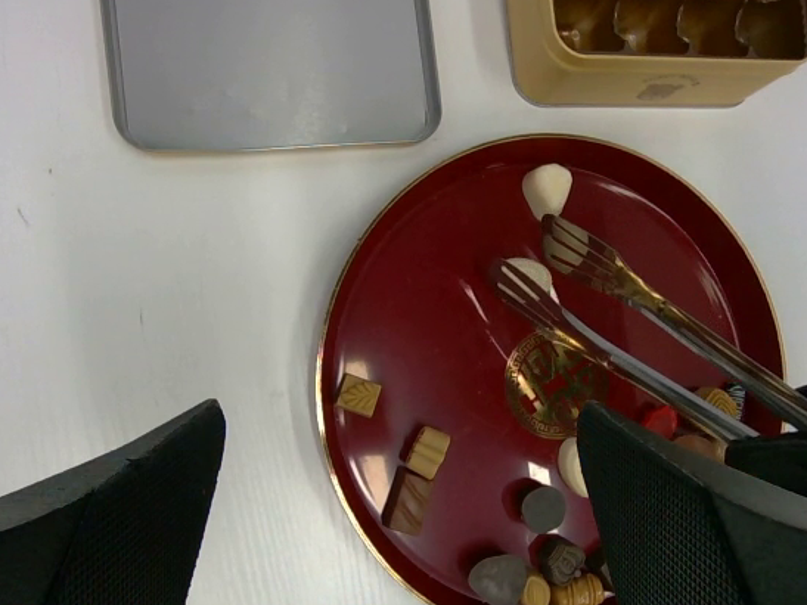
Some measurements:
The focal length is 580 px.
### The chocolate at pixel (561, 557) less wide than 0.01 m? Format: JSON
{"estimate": false}

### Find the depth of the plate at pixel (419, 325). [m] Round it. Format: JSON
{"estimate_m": 0.35}

